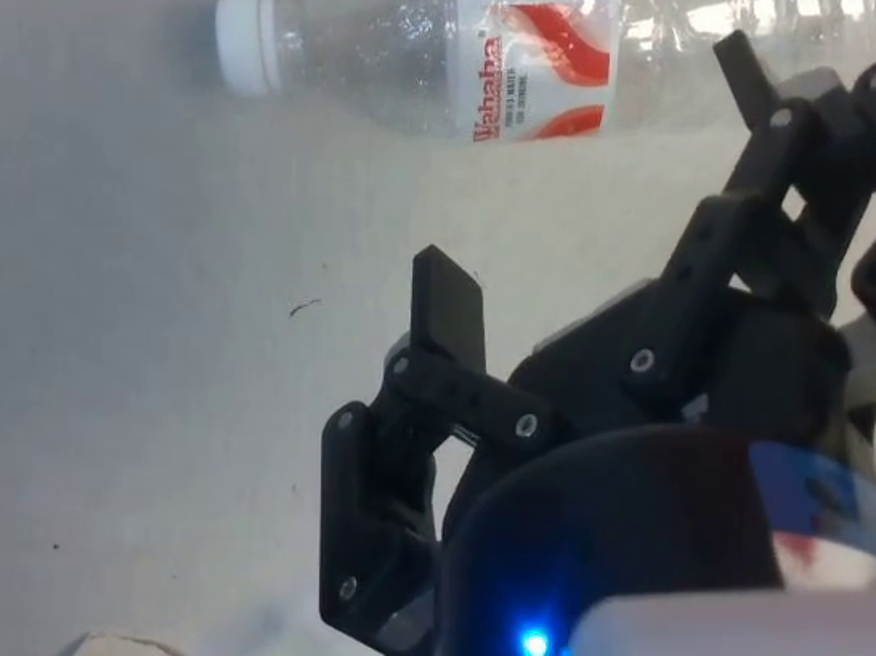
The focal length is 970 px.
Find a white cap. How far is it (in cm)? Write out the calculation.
Pixel: (246, 15)
Endpoints: (217, 47), (276, 42)
Span in pixels = sqrt((276 - 217)**2 + (47 - 42)**2) = 59 px
Physical span ~ 1.8 cm
Distance from the camera = focal length * physical span / span in pixels = 970 * 1.8 / 59 = 29.6 cm
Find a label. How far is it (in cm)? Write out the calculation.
Pixel: (535, 47)
Endpoints: (457, 29), (619, 28)
Span in pixels = sqrt((619 - 457)**2 + (29 - 28)**2) = 162 px
Physical span ~ 4.8 cm
Distance from the camera = focal length * physical span / span in pixels = 970 * 4.8 / 162 = 28.7 cm
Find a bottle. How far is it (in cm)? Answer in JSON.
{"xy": [485, 28], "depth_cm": 28.7}
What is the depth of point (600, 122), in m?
0.312
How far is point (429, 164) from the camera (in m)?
0.387
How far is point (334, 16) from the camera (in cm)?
29.5
